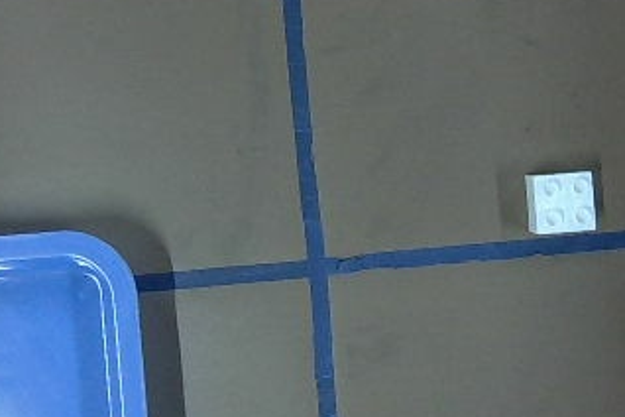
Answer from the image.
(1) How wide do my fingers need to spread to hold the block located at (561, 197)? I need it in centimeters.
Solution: 3.5 cm
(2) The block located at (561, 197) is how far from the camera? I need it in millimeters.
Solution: 494 mm
